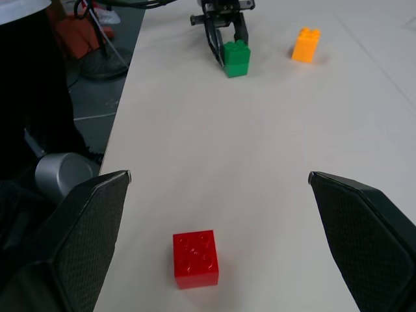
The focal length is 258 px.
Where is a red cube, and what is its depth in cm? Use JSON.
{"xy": [196, 258], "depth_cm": 16.8}
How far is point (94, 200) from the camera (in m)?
0.07
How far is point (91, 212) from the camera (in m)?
0.07
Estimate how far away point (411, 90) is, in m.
0.35
